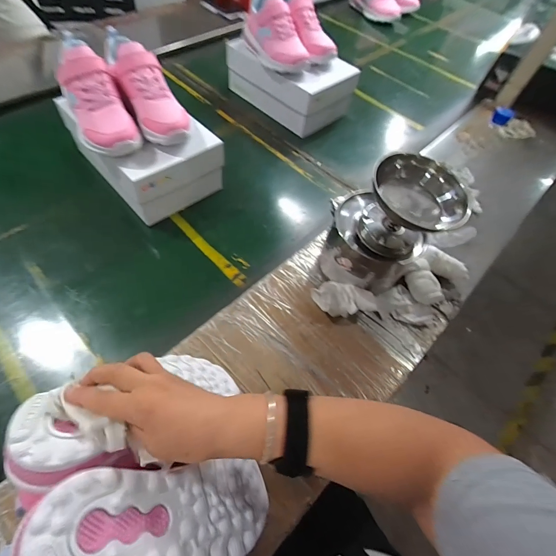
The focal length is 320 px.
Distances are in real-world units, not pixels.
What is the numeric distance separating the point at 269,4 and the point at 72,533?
953mm

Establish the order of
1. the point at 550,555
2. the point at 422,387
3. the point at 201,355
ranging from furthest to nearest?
the point at 422,387, the point at 201,355, the point at 550,555

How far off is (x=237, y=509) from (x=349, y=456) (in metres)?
0.14

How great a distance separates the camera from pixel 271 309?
50.9 centimetres

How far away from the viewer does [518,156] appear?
95.5cm

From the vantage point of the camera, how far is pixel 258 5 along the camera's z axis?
30.02 inches

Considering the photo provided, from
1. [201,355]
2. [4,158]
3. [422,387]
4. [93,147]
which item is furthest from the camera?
[422,387]

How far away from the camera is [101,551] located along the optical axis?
21.5 cm

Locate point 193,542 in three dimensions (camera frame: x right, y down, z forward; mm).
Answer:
(-72, 223, 262)

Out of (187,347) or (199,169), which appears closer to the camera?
(187,347)

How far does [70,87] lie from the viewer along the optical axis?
0.50m

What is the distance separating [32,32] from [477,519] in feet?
4.82

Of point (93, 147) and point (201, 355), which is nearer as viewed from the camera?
point (201, 355)

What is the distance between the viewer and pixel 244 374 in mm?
447

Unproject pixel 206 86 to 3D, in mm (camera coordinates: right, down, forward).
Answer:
(-211, -562, 921)

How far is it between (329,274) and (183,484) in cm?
37.1

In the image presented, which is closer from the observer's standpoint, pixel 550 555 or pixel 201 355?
pixel 550 555

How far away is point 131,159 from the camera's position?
53.4 cm

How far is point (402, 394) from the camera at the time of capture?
1309 mm

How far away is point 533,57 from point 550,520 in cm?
114.5

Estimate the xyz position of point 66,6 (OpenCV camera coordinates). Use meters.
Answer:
(-0.814, -1.044, 1.177)

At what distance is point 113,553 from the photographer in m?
0.22

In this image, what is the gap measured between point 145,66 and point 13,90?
814 millimetres
